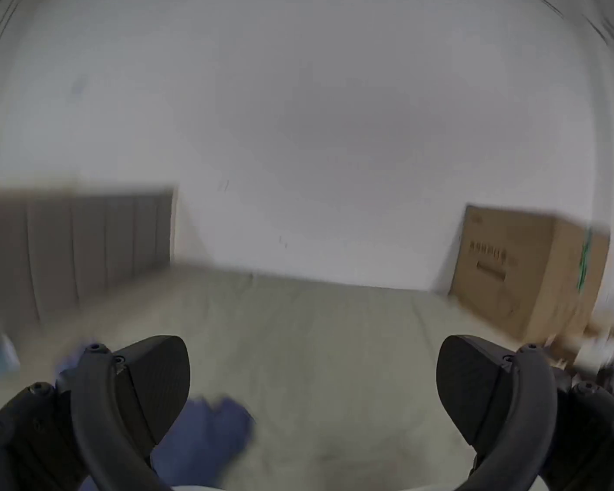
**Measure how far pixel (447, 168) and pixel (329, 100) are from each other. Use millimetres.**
686 millimetres.

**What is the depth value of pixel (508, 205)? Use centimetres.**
109.9 centimetres.

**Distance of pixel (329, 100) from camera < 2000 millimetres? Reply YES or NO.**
YES.

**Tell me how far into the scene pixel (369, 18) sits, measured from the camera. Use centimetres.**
92.2 centimetres.

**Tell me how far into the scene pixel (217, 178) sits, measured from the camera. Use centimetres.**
113.9 centimetres.

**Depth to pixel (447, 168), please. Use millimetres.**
1084 millimetres.

